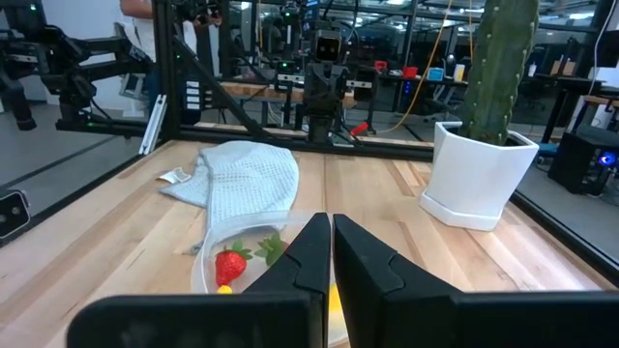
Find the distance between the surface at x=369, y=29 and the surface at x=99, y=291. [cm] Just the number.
414.3

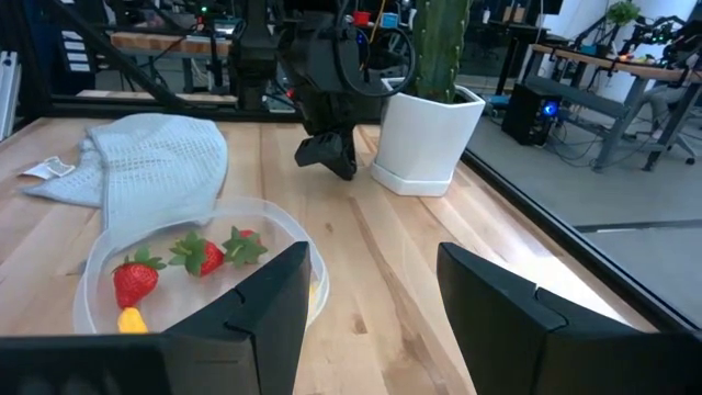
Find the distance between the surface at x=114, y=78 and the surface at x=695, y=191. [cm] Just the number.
386.9

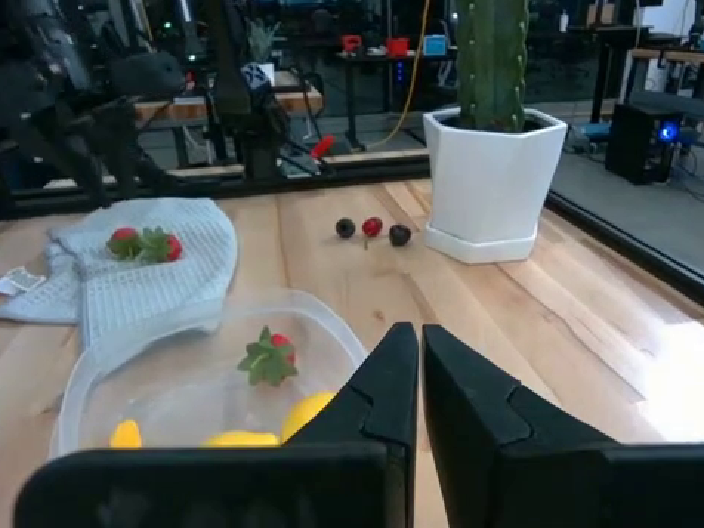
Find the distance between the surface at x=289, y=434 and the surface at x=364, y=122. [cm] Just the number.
374.1

